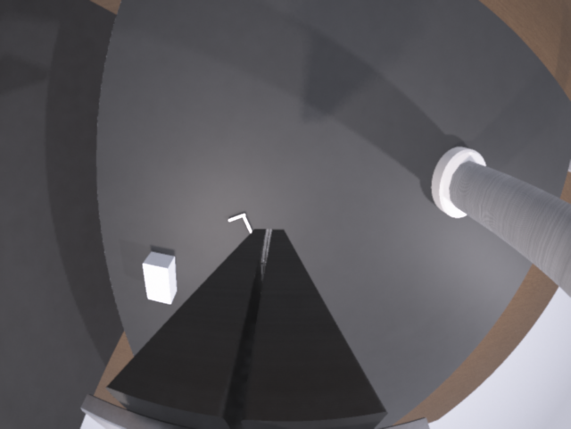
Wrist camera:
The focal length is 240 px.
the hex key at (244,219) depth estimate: 26.1 centimetres.
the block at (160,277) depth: 25.7 centimetres.
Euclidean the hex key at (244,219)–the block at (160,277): 12.5 centimetres.
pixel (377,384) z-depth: 44.9 centimetres.
